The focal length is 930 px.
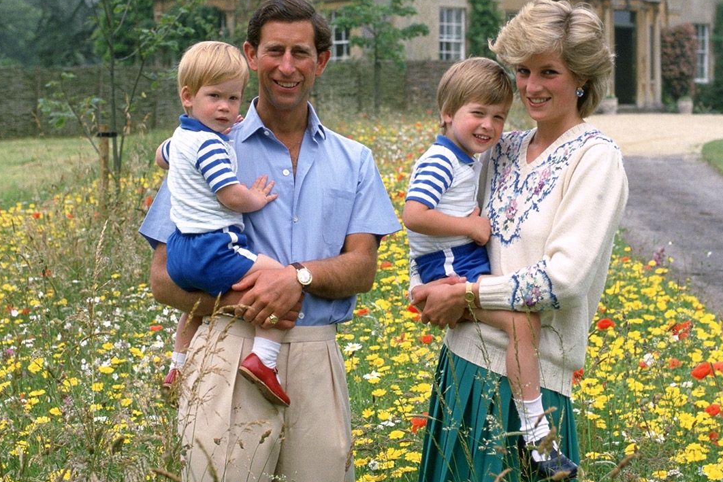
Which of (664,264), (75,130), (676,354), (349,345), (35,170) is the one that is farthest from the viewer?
(75,130)

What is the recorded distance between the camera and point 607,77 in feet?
9.71

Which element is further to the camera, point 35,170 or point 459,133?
point 35,170

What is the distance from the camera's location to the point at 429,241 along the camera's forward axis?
10.2 ft

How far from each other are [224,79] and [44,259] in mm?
3179

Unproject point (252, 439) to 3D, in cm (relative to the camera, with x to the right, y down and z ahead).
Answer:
(-35, 65, 304)

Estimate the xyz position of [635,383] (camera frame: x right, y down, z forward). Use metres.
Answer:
(1.28, 0.67, 4.31)

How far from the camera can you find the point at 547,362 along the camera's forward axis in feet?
9.65

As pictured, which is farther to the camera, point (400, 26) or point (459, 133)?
point (400, 26)

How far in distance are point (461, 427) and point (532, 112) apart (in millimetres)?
1072

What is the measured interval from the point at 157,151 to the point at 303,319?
2.81ft

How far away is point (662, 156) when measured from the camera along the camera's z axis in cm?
1840

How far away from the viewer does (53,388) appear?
4.44 meters

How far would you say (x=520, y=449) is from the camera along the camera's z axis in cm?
290

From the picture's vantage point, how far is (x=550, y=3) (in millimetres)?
2910

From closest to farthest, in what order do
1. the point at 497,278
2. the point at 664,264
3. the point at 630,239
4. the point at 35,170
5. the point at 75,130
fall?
1. the point at 497,278
2. the point at 664,264
3. the point at 630,239
4. the point at 35,170
5. the point at 75,130

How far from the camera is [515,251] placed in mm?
2942

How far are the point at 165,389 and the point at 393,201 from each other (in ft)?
20.3

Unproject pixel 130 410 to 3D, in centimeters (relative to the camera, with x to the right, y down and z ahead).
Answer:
(-94, 70, 381)

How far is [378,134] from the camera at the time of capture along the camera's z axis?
15414mm

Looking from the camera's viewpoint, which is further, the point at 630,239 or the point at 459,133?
the point at 630,239

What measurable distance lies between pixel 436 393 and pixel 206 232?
3.14 feet

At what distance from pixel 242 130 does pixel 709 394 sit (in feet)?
9.84
